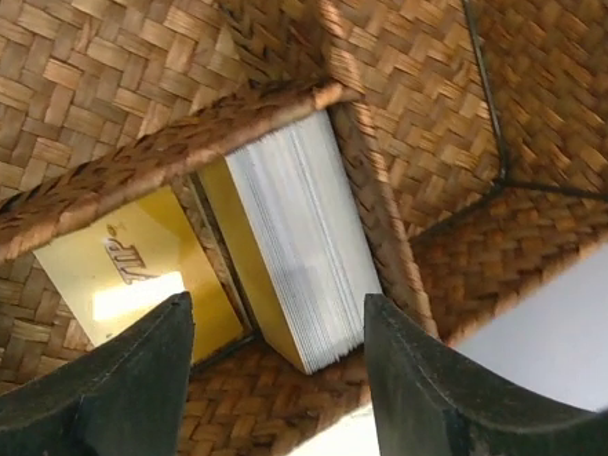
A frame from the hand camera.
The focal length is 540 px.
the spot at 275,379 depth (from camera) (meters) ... 0.199
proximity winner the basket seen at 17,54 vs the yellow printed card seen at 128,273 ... basket
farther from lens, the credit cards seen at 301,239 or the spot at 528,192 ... spot at 528,192
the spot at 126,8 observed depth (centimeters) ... 18.9
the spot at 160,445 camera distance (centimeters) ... 10.9
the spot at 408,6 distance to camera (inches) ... 9.3
